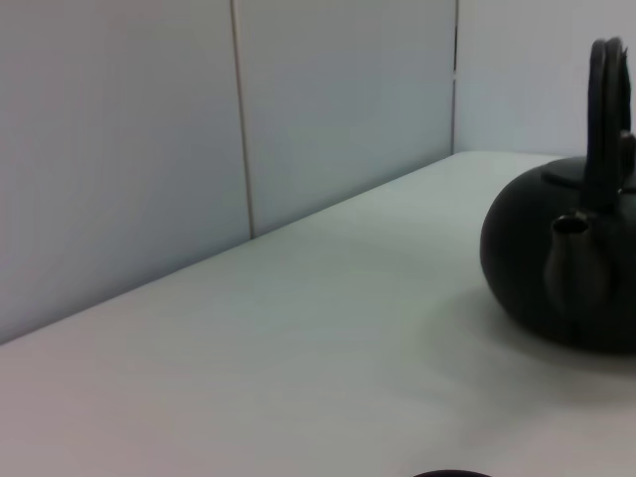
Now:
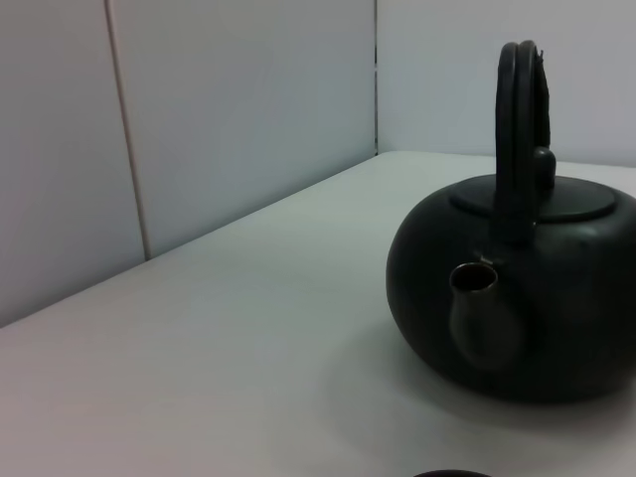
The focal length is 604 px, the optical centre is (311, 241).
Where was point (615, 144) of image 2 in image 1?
out of view
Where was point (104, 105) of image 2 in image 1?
[227, 100]
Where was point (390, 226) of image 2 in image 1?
[471, 214]
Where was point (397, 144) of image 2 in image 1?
[473, 145]
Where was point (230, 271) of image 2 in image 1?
[328, 248]
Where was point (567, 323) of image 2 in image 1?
out of view
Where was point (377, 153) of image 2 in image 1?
[453, 153]
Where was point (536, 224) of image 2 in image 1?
[620, 191]
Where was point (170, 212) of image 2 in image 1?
[273, 196]
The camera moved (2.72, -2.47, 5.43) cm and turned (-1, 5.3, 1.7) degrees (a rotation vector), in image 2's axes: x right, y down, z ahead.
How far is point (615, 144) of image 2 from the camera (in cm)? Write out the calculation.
Match in image 1: out of view, so can't triangulate
Depth by eye ≈ 64.2 cm
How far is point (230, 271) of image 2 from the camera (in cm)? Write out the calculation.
Match in image 1: (328, 248)
Lens distortion: small
With the camera's turn undone = (328, 248) rotated by (1, -5.3, -1.7) degrees = (272, 238)
Disparity in x = 272 - 230 = 42 px
Pixels from centre = 272 - 311 = -39 px
Depth = (focal length × move right - pixels from centre × move ahead) / disparity = (604 × 2.72 - (-39) × 5.43) / 42 = (1642.88 - (-211.77)) / 42 = 1854.65 / 42 = 44.2 cm
